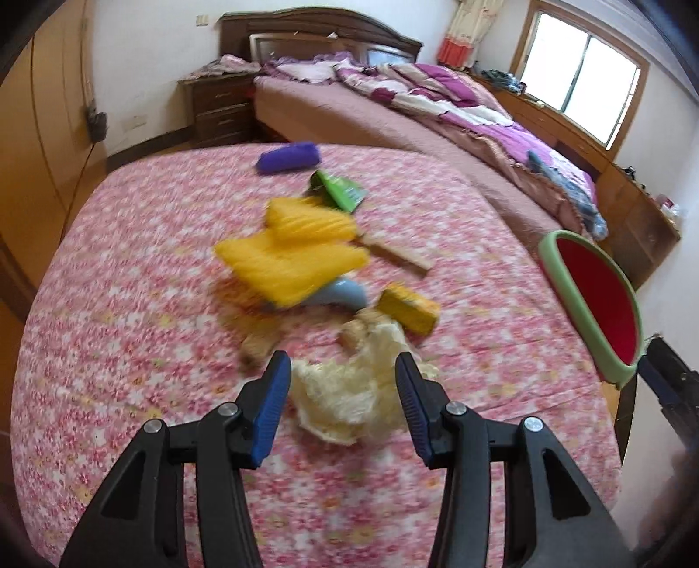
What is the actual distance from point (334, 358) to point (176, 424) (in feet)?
0.353

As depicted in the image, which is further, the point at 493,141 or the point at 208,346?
the point at 493,141

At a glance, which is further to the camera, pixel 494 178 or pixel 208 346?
pixel 494 178

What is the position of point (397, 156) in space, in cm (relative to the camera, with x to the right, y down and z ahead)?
(7.8, -20.1, 37.0)

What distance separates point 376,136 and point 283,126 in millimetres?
676

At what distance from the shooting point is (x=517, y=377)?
17.0cm

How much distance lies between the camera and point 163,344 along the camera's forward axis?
0.477 feet

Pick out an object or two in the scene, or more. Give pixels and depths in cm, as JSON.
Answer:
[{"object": "green packet", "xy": [339, 190], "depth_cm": 23.3}, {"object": "purple roll", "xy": [286, 157], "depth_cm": 28.1}, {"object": "small yellow box", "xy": [409, 308], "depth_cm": 16.9}, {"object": "crumpled pale tissue", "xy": [350, 393], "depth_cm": 12.6}]

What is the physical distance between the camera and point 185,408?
0.410 feet

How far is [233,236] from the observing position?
214 mm

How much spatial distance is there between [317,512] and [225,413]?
0.087 m

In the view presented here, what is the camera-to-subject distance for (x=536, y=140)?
4.541 feet

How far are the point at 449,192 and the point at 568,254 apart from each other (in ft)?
0.780

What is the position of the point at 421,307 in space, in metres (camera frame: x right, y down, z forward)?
(0.048, 0.012, 0.167)

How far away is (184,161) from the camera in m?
0.287

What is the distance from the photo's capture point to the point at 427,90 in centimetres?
122.9

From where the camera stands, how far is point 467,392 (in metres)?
0.159

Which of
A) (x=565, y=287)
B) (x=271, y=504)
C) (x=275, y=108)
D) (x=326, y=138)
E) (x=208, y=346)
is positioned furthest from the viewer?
(x=275, y=108)
